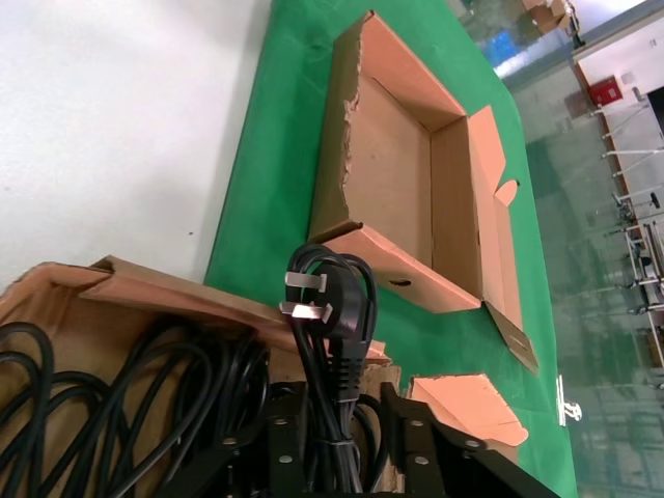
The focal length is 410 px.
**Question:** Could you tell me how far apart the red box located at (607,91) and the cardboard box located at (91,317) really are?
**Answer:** approx 6.775 meters

